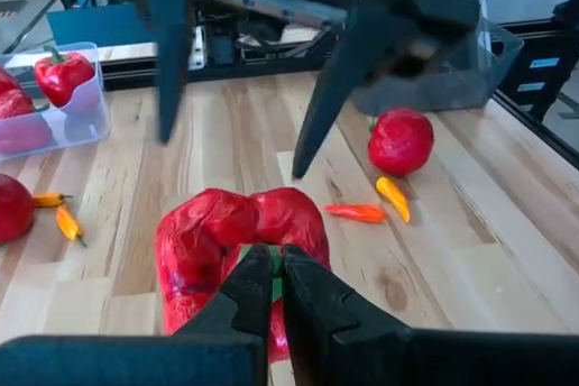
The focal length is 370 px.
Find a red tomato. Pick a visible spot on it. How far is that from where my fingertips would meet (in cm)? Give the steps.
Where the fingertips would meet: pixel (277, 264), depth ≈ 11.0 cm
Red tomato: pixel (402, 136), depth ≈ 36.2 cm
Forward = object depth − fingertip depth = 36.2 − 11.0 = 25.2 cm
Right of the fingertips ≈ 14.8 cm
Down from the fingertips ≈ -8.3 cm
Total distance = √(forward² + right² + down²) = √(25.2² + 14.8² + (-8.3)²) = 30.4 cm
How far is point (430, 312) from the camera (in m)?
0.28
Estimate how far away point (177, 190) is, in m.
0.40
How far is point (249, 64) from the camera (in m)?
0.57
